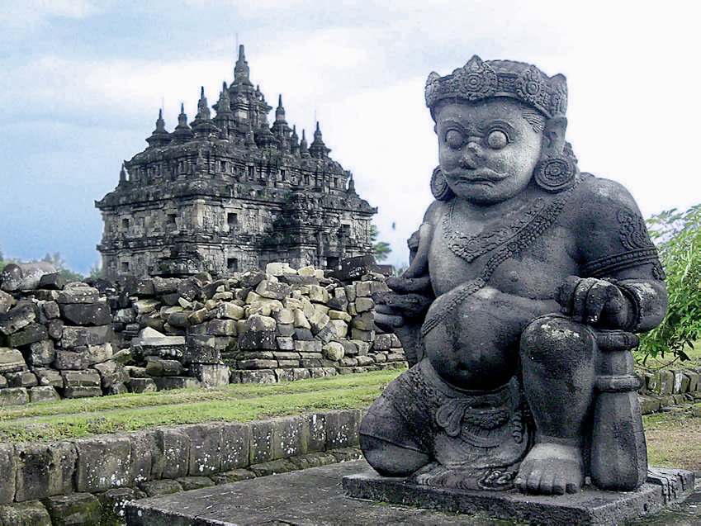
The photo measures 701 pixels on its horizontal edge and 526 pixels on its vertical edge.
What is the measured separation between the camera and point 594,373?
3397 mm

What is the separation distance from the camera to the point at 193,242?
124 feet

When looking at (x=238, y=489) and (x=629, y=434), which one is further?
(x=238, y=489)

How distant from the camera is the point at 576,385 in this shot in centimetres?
335

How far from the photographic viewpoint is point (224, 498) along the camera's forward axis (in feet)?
12.5

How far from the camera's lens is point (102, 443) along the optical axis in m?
4.52

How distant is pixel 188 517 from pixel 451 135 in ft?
6.74

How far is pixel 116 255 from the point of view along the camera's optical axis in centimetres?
4234

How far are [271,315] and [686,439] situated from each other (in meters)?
7.38

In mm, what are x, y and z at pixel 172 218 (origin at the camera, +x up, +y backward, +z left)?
(2136, -38996, 8505)

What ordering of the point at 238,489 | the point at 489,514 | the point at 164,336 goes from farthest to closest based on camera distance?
the point at 164,336
the point at 238,489
the point at 489,514

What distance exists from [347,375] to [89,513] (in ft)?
27.3

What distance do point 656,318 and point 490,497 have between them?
105 centimetres

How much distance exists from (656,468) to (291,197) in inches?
1497

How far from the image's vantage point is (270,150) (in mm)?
42185

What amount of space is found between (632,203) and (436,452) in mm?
1428

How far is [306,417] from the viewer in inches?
220

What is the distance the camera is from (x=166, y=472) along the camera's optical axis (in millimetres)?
4761

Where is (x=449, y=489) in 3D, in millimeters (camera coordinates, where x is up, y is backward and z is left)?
(-964, -3469, -422)

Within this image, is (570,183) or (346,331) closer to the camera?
(570,183)

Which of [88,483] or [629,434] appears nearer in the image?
[629,434]

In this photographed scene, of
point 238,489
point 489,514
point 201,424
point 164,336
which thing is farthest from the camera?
point 164,336

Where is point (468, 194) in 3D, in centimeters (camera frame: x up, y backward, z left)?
(31, -373, -54)
